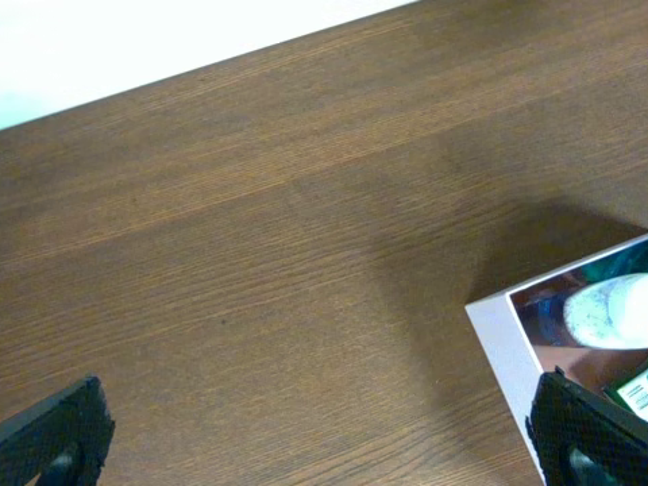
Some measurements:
The camera sees the surface at 571,83 at a depth of 17 inches.
In the real scene, the surface at 641,462 and the surface at 114,126 are separated by 19 inches, point to point.
The range from the camera to the surface at 114,126 is 17 inches.
Along the camera's viewing axis, the surface at 19,304 is 16 inches out.
Of the surface at 2,20 and the surface at 477,20, the camera is farther from the surface at 477,20.
